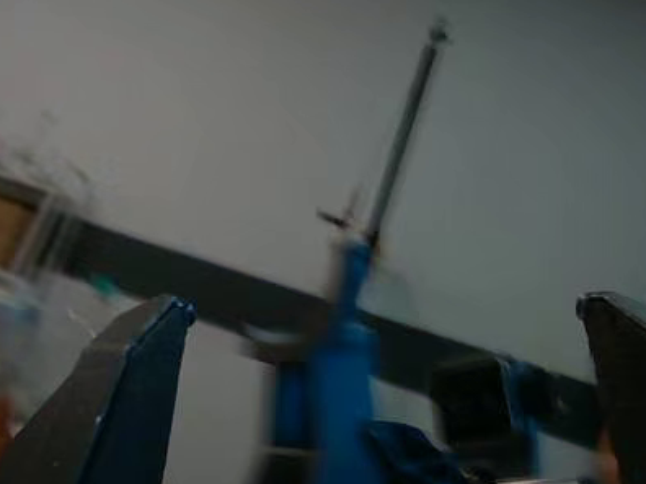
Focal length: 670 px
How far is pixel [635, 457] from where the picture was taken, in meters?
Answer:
0.09 meters
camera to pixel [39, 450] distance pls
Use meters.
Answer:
0.07 meters
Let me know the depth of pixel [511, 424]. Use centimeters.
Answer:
25 centimeters
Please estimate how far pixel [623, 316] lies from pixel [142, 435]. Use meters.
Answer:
0.07 meters
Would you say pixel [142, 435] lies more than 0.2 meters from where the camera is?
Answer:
nope
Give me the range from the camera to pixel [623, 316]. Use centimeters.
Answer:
9 centimeters
